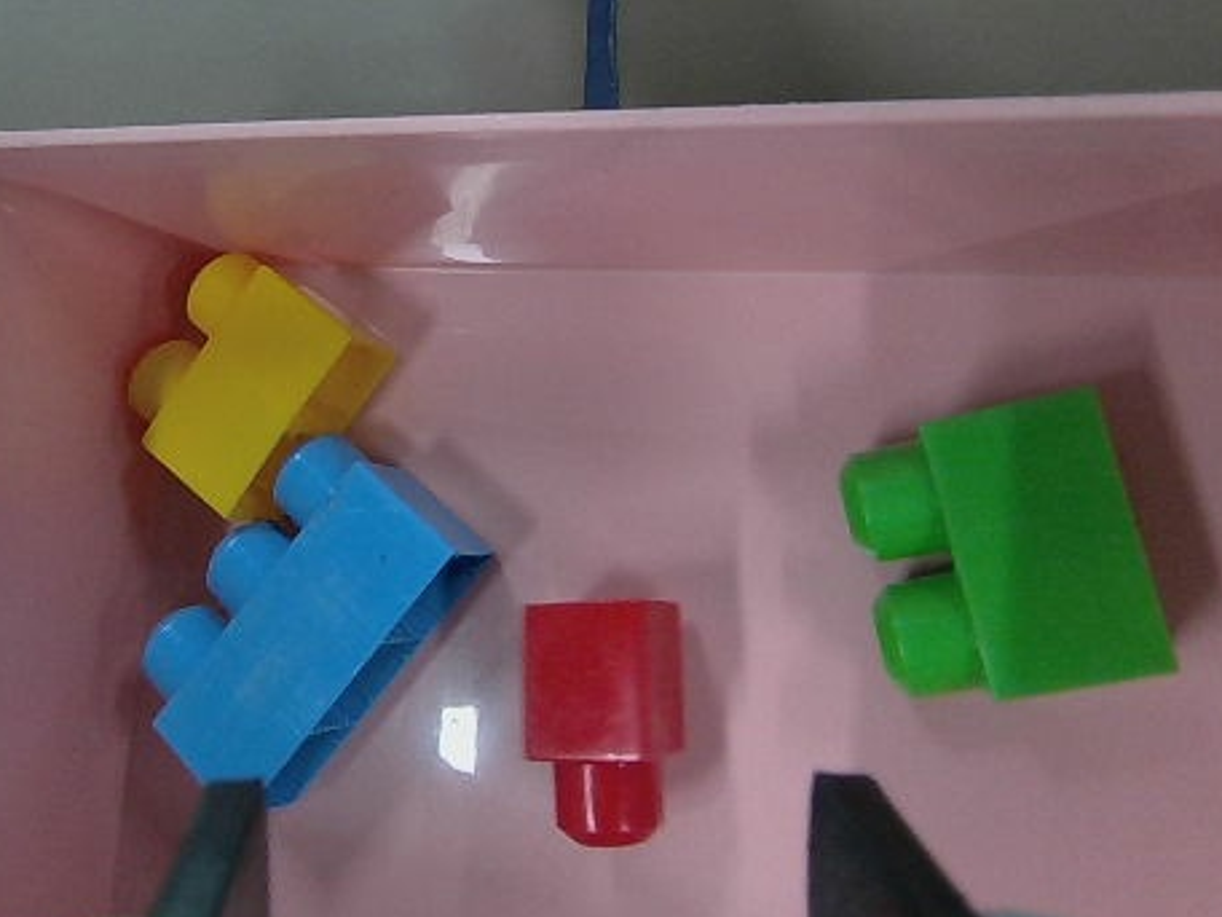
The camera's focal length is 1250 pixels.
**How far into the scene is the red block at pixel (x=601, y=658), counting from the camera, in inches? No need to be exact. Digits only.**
12

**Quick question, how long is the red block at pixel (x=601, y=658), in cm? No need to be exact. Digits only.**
6

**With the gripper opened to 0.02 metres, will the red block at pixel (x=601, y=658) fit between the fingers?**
no

